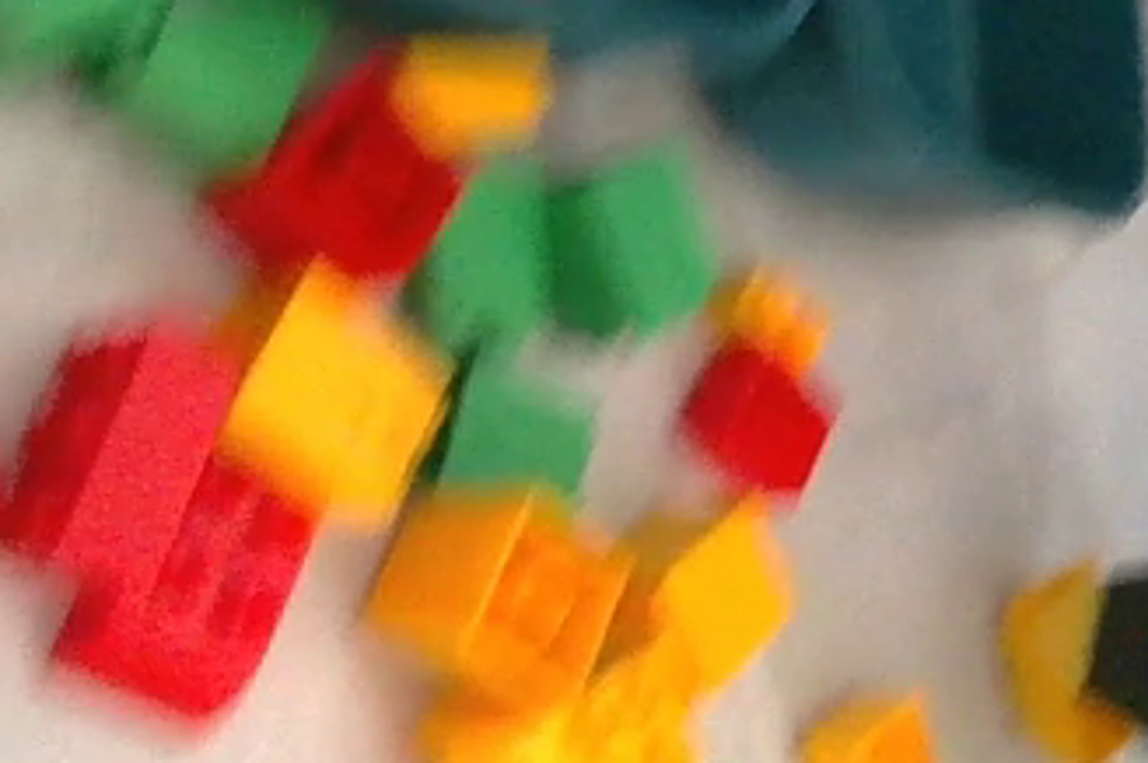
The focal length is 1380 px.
To get the green brick at (631, 250) onto the yellow brick at (334, 411), is the required image direction down or up?
Options: down | up
Answer: down
To get to the green brick at (631, 250), must the yellow brick at (334, 411) move right or left in the picture?
Options: right | left
Answer: right
In the robot's view, is the yellow brick at (334, 411) narrower than 3 centimeters?
Options: No | Yes
Answer: No
Can you confirm whether the green brick at (631, 250) is narrower than 8 centimeters?
Options: Yes | No
Answer: Yes
